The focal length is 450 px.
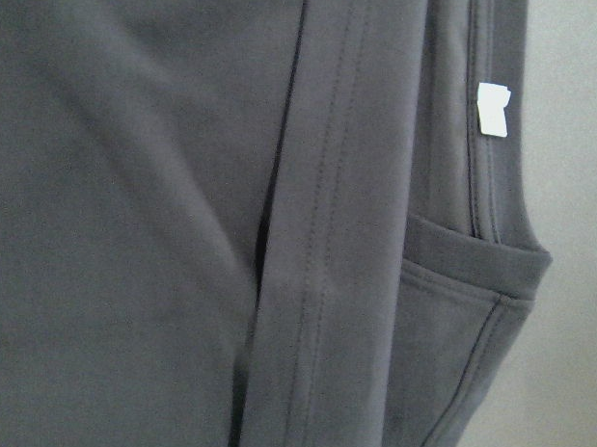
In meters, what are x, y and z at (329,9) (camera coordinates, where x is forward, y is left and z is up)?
(0.155, -0.011, 0.075)

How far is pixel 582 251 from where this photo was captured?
7.02 inches

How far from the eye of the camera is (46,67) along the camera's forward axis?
0.14 m

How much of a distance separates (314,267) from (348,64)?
0.238 ft

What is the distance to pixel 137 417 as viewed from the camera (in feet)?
0.50

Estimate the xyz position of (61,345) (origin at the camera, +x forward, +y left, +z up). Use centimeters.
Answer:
(14.7, 7.8, -4.0)

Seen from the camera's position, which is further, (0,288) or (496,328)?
(496,328)

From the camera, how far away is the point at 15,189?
0.14 meters

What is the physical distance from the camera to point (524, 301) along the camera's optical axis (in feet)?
0.56

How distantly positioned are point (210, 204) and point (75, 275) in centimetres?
5.0

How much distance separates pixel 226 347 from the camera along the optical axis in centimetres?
15.6

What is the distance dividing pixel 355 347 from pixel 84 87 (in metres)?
0.13

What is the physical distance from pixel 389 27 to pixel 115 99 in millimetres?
98

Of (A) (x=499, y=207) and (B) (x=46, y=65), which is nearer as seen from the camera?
(B) (x=46, y=65)

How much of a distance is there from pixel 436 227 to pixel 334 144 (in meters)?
0.05

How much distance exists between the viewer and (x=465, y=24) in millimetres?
165

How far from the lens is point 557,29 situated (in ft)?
0.57

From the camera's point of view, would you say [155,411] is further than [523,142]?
No

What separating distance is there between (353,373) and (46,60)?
14.7cm

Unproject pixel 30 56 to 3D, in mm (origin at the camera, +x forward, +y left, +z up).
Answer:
(144, 87, 54)

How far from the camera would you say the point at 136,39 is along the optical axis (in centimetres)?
14.8
